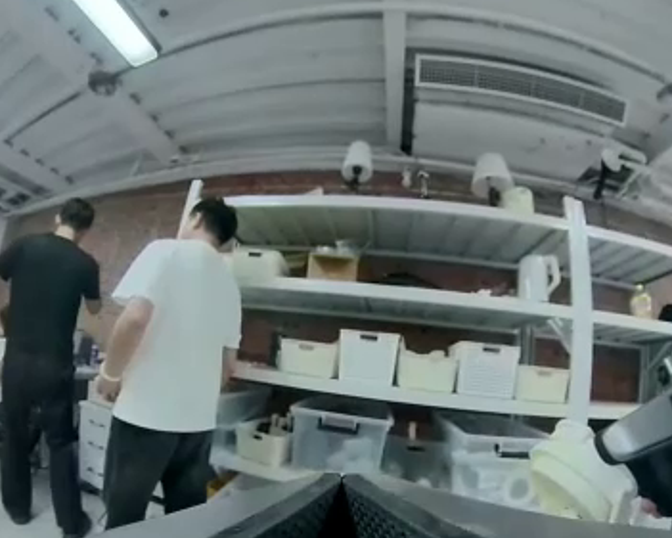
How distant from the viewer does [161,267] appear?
841 mm

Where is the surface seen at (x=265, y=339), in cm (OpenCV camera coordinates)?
(-47.8, 46.6, 187.0)

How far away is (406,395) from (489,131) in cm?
166.2

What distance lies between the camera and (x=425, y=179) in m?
1.529

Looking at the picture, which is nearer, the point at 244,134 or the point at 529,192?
the point at 529,192

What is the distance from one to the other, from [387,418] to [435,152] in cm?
175.2

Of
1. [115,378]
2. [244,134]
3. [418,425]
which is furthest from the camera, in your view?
[244,134]

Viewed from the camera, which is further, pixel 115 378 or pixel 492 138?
pixel 492 138

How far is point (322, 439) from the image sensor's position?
3.423ft

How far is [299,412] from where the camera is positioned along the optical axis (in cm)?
107.7

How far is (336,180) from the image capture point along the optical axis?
2238mm

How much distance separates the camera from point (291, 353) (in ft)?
3.918

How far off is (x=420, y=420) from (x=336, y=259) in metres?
0.957

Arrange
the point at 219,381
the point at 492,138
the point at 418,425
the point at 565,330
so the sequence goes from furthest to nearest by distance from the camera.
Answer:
the point at 492,138 > the point at 418,425 > the point at 565,330 > the point at 219,381

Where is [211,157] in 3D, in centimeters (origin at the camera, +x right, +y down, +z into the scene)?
(-104.4, -97.8, 238.0)

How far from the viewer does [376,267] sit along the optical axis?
1926 mm

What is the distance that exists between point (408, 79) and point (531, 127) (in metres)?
0.789

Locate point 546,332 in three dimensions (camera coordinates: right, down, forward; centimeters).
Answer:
(136.7, 35.4, 161.0)

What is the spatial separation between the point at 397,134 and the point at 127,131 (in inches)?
87.49

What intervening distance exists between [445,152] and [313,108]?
1021mm

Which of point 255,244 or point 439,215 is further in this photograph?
point 255,244

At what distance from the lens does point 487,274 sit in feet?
5.901

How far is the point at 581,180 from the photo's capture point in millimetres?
1844
